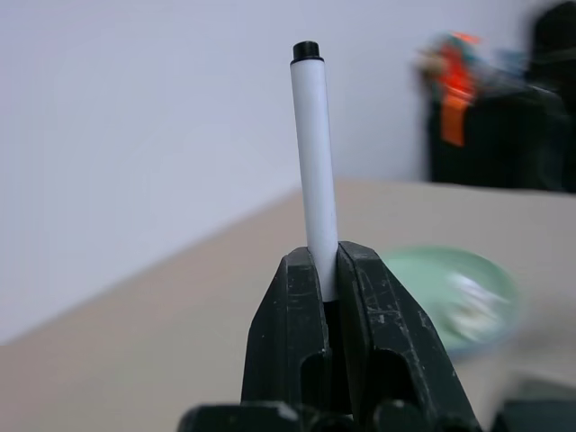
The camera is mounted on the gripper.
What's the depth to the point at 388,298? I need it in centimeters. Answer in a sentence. In camera coordinates, the point at 388,298 has a depth of 7 cm.
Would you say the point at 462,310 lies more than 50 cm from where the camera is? no
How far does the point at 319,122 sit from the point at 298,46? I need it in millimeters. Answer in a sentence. The distance separating the point at 298,46 and the point at 319,122 is roughly 21 mm.
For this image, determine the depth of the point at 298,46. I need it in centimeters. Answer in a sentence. The point at 298,46 has a depth from the camera of 9 cm.
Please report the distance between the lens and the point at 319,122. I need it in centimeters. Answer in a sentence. Seen from the camera, the point at 319,122 lies at a depth of 9 cm.
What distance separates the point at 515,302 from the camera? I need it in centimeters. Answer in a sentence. The range from the camera to the point at 515,302 is 37 cm.
